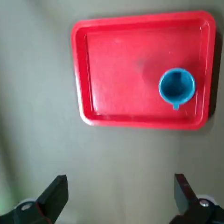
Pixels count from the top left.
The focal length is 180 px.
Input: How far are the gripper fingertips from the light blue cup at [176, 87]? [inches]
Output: 13.2 in.
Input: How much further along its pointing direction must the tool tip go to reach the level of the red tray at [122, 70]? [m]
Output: 0.326 m.
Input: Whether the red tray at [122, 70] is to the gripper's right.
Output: No.
